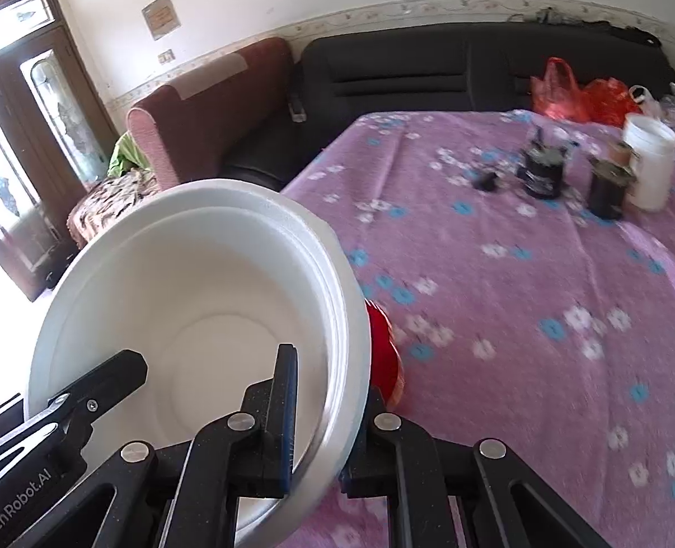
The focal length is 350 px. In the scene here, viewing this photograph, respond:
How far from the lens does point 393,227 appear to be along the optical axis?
40.6 centimetres

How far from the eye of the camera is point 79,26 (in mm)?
1779

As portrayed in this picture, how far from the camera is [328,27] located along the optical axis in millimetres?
1452

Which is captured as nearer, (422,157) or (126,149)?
(422,157)

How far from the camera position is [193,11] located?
1.562 m

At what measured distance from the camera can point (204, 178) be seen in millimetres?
1311

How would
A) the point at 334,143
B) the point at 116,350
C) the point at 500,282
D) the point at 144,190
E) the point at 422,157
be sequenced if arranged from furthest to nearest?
the point at 144,190 > the point at 334,143 > the point at 422,157 > the point at 500,282 > the point at 116,350

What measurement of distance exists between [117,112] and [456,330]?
132.28 inches

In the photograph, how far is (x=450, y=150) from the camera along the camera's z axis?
1.691ft

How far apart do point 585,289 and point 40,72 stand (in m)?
3.537

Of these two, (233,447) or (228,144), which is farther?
(228,144)

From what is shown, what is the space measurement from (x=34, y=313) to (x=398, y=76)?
2897 millimetres

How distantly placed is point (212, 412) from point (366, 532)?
14.1 centimetres

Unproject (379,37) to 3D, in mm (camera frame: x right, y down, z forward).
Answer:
(213, -1054, 1274)

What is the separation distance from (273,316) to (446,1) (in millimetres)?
1693

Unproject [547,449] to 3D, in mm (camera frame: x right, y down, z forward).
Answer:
(155, 127, 191)

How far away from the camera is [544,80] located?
84.0cm

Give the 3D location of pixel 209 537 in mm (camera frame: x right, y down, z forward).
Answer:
(-20, 45, 42)

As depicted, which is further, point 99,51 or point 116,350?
point 99,51

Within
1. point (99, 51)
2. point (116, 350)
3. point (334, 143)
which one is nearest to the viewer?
point (116, 350)

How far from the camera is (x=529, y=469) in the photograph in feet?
0.191

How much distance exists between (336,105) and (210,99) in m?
0.570

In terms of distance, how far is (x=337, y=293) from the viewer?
0.097m
